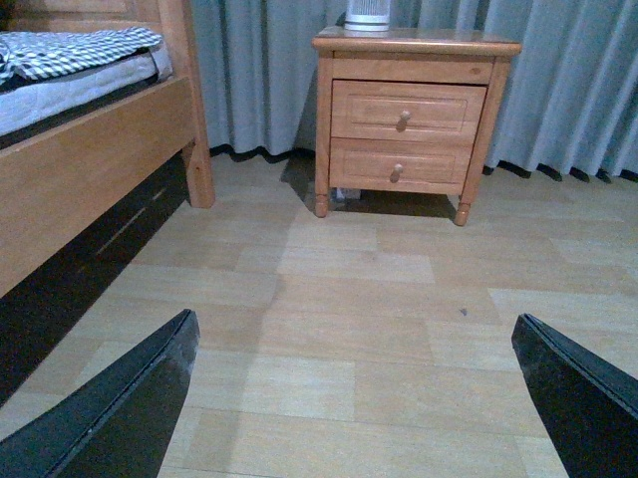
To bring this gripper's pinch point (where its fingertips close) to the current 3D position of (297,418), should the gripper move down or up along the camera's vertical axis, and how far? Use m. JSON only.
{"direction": "down", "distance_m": 0.252}

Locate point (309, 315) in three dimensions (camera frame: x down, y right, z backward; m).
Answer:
(0.146, -0.019, -0.825)

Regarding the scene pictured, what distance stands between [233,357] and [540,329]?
0.693 meters

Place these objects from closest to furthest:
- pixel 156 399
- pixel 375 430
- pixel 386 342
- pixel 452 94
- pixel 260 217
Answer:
pixel 156 399
pixel 375 430
pixel 386 342
pixel 452 94
pixel 260 217

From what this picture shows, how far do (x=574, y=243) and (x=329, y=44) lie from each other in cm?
83.9

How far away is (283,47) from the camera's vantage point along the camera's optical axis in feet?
3.978

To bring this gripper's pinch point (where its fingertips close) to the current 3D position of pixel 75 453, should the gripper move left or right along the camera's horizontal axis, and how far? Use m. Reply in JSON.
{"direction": "left", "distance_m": 0.045}

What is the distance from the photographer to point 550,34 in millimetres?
1172

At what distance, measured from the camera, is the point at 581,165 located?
4.632 ft

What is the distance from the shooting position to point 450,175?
3.493ft

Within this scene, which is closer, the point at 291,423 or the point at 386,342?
the point at 291,423

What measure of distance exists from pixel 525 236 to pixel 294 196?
70.0cm

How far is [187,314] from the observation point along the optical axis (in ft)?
0.314

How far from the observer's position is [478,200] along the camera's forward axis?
4.273 ft

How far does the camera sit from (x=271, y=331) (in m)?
0.783

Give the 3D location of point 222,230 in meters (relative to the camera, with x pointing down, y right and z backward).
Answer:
(-0.039, -0.266, -1.106)

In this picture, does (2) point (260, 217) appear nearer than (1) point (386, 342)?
No

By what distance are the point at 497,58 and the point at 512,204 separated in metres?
0.529

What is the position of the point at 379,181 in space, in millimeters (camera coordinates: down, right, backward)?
(-171, 165, -1082)

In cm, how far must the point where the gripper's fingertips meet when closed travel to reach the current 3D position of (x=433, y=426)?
59.8

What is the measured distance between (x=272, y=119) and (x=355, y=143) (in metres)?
0.413

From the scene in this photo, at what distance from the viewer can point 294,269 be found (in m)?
0.961

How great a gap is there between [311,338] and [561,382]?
2.317 feet

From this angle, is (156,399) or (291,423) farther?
(291,423)

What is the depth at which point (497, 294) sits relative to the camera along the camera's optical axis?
0.897 meters

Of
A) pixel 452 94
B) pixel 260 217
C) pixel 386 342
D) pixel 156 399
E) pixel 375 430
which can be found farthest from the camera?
pixel 260 217

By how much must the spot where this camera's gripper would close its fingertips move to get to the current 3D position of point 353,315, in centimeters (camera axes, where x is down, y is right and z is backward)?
(12.5, 6.3, -72.6)
